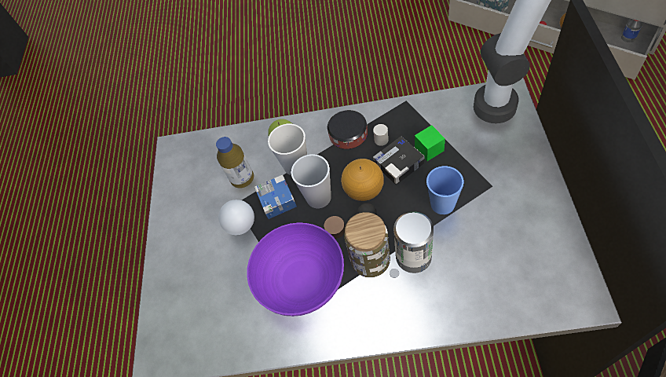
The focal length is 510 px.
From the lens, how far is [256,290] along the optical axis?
0.918 meters

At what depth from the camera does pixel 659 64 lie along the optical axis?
2.102 meters

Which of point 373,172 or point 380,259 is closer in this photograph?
point 380,259

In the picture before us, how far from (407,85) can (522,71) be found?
128.1 centimetres

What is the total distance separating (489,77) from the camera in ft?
3.326

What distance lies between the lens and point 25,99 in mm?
2512

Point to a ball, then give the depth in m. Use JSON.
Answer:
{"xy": [236, 217], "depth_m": 0.977}

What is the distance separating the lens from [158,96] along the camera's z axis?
7.869ft

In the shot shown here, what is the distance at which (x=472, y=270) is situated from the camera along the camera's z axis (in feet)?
3.041

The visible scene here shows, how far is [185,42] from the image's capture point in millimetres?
2566

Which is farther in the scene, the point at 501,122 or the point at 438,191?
the point at 501,122

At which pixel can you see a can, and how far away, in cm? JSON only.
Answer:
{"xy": [413, 241], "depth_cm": 83.9}

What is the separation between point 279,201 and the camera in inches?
40.11

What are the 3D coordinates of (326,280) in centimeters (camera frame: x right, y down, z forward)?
(-1.2, 16.9, 94.8)

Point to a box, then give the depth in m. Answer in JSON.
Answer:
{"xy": [275, 196], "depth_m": 1.026}

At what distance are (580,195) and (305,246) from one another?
0.591 meters

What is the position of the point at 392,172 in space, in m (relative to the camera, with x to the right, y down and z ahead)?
(0.118, -0.032, 1.023)

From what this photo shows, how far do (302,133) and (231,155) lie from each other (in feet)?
0.483

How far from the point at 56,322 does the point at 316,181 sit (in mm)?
1377

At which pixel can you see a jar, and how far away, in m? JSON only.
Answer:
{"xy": [367, 244], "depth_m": 0.840}

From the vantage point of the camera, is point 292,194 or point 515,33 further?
point 292,194
